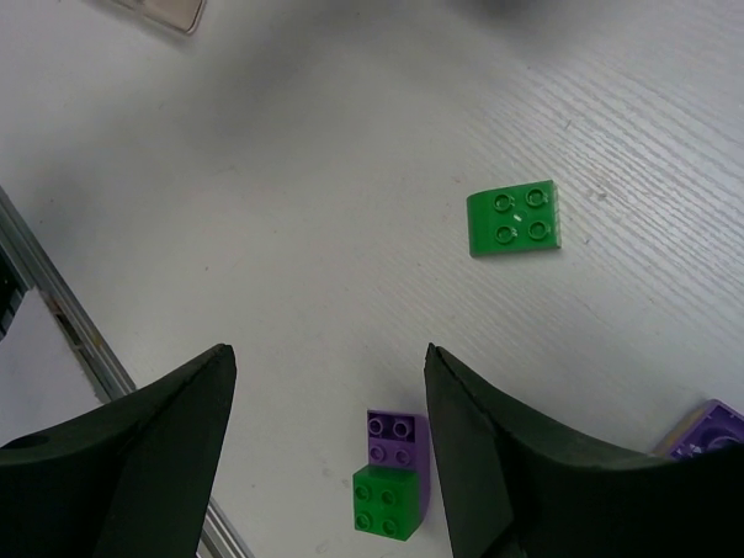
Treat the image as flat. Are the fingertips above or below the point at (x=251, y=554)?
Above
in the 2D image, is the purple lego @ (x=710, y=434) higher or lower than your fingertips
Lower
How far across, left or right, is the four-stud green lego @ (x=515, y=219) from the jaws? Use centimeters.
Right: 8.8 centimeters
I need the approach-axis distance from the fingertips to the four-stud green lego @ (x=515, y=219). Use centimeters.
10.2 centimeters
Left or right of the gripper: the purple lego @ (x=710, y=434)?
Right
